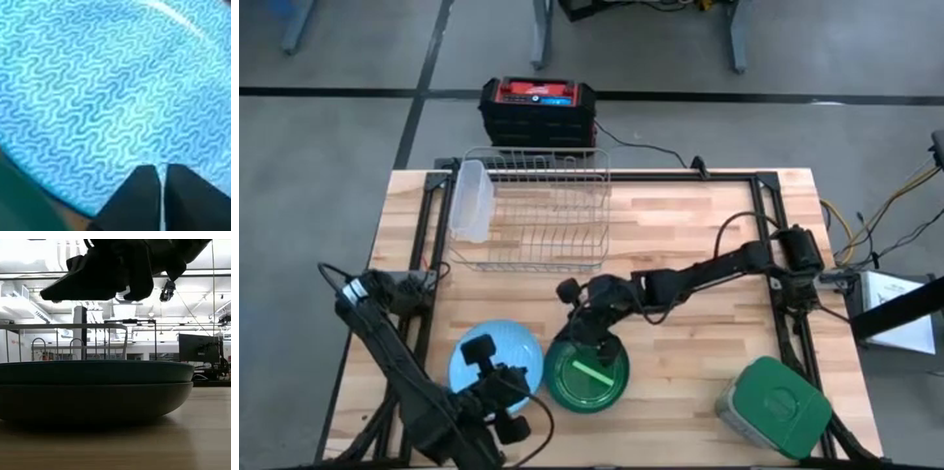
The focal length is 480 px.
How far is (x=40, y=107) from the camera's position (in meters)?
0.242

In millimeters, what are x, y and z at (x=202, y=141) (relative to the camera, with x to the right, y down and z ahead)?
(50, 15, 273)

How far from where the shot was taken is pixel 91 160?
9.28 inches

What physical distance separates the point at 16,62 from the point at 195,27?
133 millimetres

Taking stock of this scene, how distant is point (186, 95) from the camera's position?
0.955ft

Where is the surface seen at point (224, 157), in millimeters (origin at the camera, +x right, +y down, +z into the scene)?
(62, 23, 268)

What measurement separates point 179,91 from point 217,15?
7.5cm

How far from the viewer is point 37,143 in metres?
0.224

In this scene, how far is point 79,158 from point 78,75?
5.6 centimetres

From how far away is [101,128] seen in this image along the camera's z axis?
0.254m

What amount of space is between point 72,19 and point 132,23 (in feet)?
0.139

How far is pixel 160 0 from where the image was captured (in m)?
0.321

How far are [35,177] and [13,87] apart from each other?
2.08 inches

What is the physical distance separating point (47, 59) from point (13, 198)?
87mm

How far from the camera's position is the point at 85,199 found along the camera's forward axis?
0.213 metres

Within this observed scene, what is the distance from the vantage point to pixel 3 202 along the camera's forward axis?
8.08 inches

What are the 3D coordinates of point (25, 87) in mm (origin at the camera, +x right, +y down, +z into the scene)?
(-46, -15, 244)

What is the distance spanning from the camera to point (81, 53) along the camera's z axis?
0.907 feet
